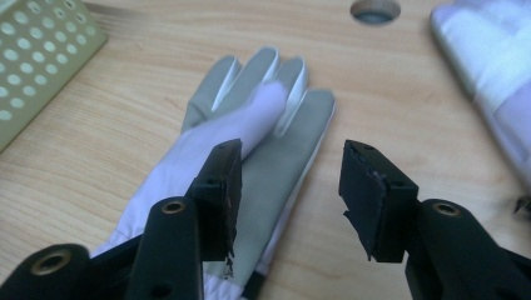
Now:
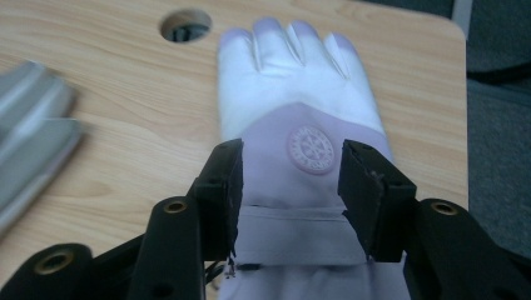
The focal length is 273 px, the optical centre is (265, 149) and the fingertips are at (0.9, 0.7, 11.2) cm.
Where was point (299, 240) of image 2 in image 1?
out of view
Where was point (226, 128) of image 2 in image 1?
[484, 90]
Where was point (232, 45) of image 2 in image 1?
[456, 18]
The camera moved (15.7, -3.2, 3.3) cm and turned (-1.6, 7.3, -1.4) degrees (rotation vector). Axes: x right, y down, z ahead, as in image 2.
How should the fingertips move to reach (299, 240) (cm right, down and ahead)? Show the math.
In image 1: out of view, so can't triangulate
Estimated depth ≈ 11.0 cm
Right of the camera = (x - centre x) × depth / focal length = (299 - 265) × 11.0 / 273 = 1.4 cm
Down from the camera = (y - centre y) × depth / focal length = (240 - 149) × 11.0 / 273 = 3.7 cm
Offset = (right, down, depth) - fingertips = (1.4, 3.7, 11.0) - (0.9, 0.7, 11.2) = (0.5, 3.0, -0.2) cm
Between the fingers? no
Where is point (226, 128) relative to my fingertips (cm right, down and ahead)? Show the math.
In image 1: (484, 90)
Lens distortion: small
Corrected for the turn = (484, 90) rotated by (1.6, -7.3, 1.4) degrees = (434, 92)
Shift in x = 434 - 226 = 208 px
Pixels from centre = 434 - 265 = 169 px
Depth = (focal length × move right - pixels from centre × move ahead) / shift = (273 × 15.7 - 169 × 3.3) / 208 = (4286.1 - 557.7) / 208 = 3728.4 / 208 = 17.9 cm
Right of the camera = (x - centre x) × depth / focal length = (226 - 265) × 17.9 / 273 = -2.6 cm
Down from the camera = (y - centre y) × depth / focal length = (128 - 149) × 17.9 / 273 = -1.4 cm
Offset = (right, down, depth) - fingertips = (-2.6, -1.4, 17.9) - (0.9, 0.7, 11.2) = (-3.5, -2.1, 6.7) cm
Between the fingers? no
